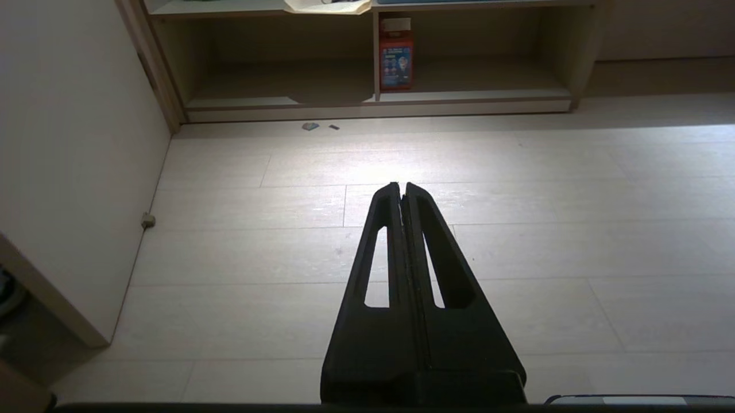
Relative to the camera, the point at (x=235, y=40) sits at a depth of 178 cm.
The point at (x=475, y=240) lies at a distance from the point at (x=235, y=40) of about 151 cm.
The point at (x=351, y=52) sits 182 cm from the camera.
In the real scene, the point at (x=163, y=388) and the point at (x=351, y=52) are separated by 159 cm, point to point.
